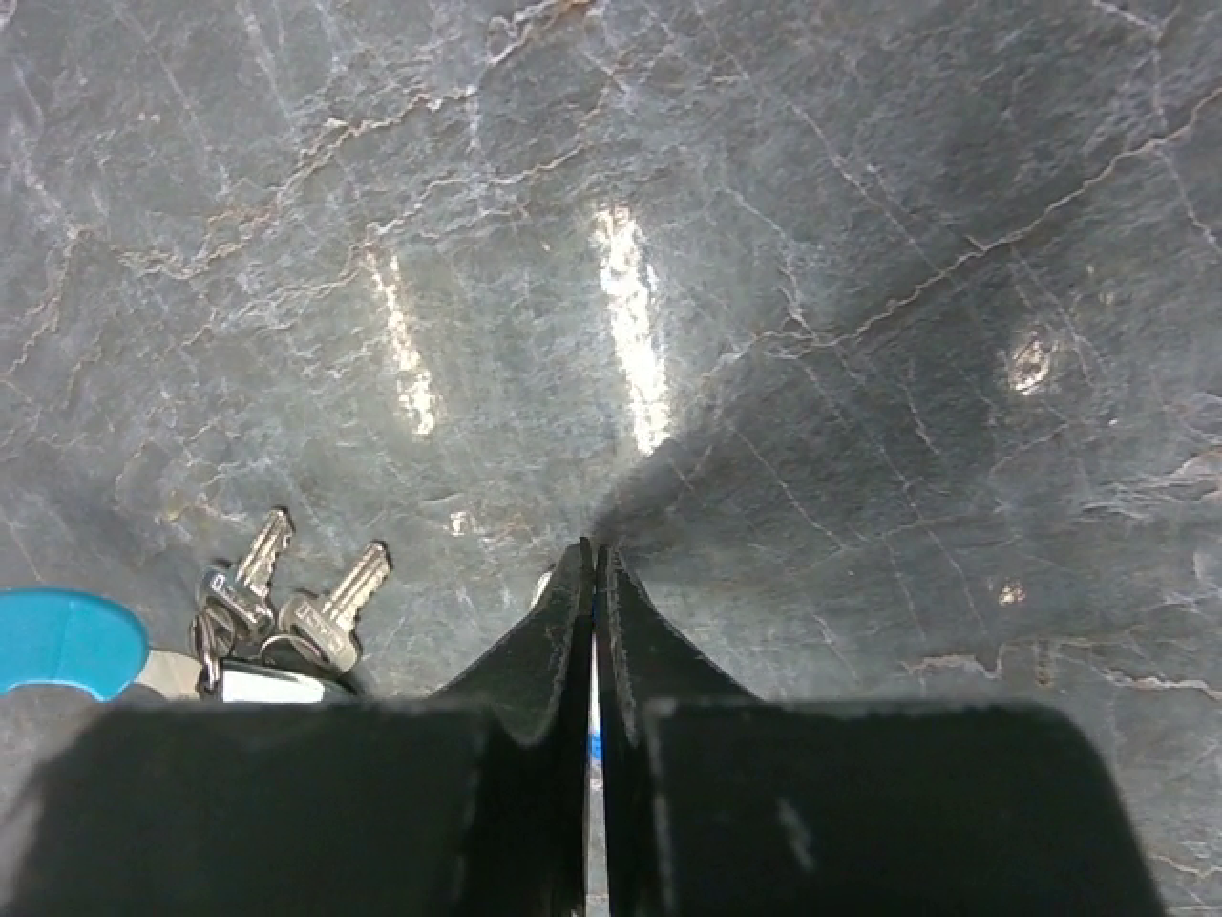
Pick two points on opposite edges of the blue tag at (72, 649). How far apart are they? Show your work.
Real span ≈ 2.4 cm
Opposite edges: (70, 685), (76, 593)
Apparent span = √((76 − 70)² + (685 − 593)²) = 92 px
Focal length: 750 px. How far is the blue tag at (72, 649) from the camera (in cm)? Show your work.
Distance from the camera = focal length × real span ÷ apparent span = 750 × 2.4 ÷ 92 = 19.6 cm
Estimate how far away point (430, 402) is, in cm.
15.4
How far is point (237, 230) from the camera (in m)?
0.155
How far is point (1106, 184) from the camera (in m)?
0.097
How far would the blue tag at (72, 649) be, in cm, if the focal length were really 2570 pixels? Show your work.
Distance from the camera = focal length × real span ÷ apparent span = 2570 × 2.4 ÷ 92 = 67.0 cm
